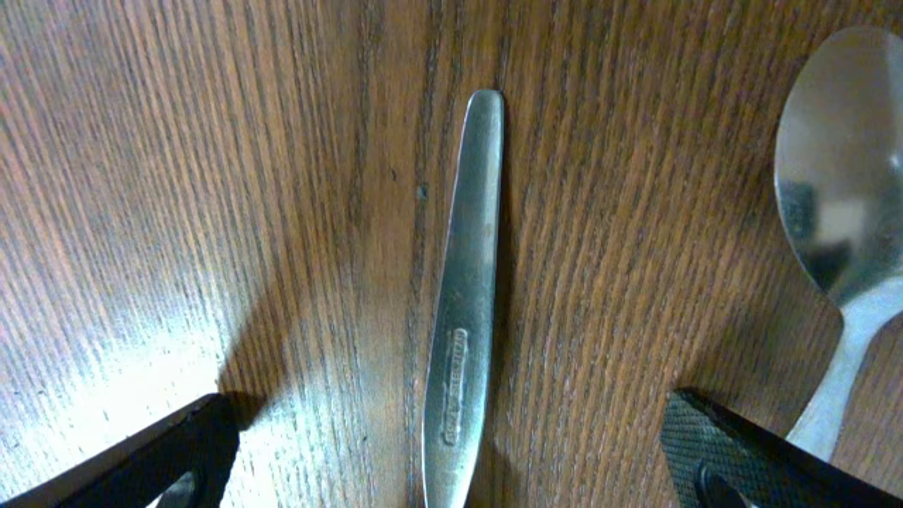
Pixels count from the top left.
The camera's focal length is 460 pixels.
Work out how much the end effector should move sideways and vertically to point at the metal handle near <463, 311>. (in millimeters)
3 mm right, 27 mm up

How far do the fingertips need to slide left or right to match up with the loose spoon near <844, 213>, in millimeters?
63 mm right

I want to point straight at the loose spoon near <844, 213>. In my camera view, up or down?
up

